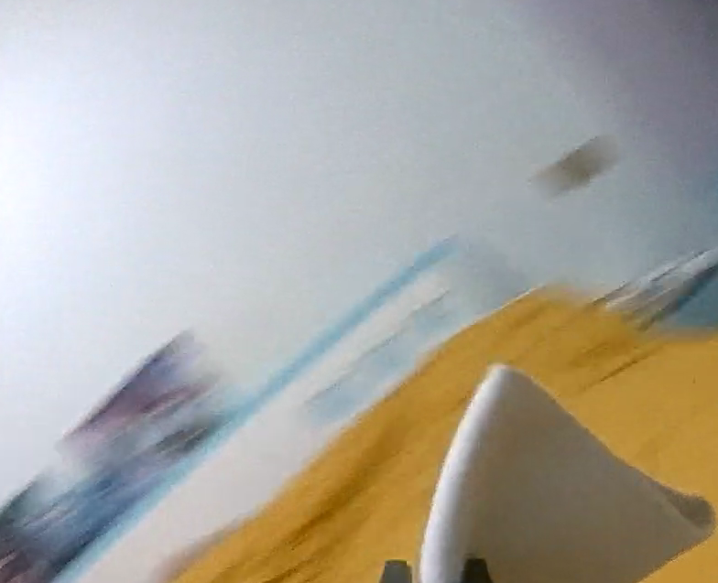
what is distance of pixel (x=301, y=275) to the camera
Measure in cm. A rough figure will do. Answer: About 191 cm
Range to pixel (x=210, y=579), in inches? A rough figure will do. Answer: About 59 in
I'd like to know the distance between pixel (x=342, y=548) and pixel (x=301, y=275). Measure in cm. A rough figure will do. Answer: About 79 cm
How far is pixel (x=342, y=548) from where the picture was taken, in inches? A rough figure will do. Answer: About 55 in
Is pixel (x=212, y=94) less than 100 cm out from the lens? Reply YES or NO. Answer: NO
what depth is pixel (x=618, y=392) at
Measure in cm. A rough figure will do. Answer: About 104 cm
